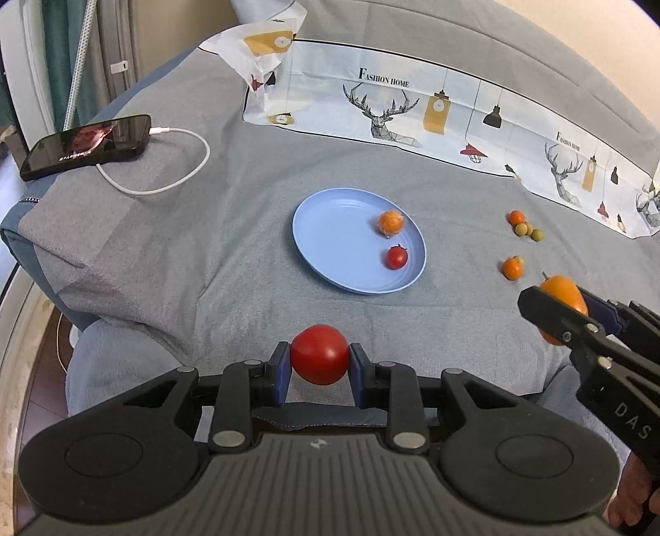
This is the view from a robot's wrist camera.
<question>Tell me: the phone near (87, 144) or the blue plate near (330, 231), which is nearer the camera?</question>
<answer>the phone</answer>
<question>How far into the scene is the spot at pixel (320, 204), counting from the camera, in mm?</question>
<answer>463 millimetres</answer>
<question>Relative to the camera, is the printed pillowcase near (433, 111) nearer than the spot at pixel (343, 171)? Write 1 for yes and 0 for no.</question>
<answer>0</answer>
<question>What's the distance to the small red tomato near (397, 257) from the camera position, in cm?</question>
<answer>41.8 centimetres</answer>
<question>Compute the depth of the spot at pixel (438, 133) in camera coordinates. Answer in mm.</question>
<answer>698 millimetres</answer>
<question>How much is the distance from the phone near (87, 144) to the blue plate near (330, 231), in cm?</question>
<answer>34.4 centimetres</answer>
